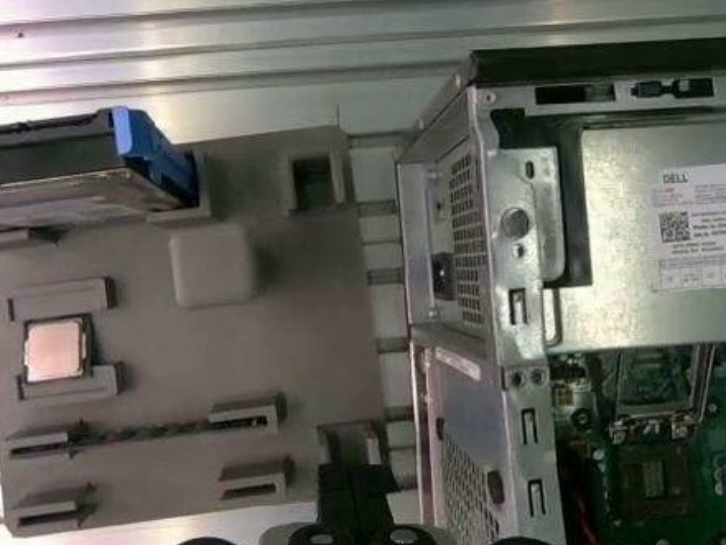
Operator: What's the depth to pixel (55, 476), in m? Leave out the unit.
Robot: 0.353
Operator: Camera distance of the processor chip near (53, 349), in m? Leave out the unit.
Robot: 0.346
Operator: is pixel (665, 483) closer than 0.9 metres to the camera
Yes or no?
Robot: yes
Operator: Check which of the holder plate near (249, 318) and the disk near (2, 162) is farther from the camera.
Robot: holder plate
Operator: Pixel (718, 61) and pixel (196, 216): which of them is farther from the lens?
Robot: pixel (196, 216)
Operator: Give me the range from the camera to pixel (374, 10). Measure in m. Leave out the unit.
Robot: 0.383
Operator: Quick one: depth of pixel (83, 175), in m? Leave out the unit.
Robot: 0.215
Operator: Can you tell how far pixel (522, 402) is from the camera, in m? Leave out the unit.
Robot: 0.213
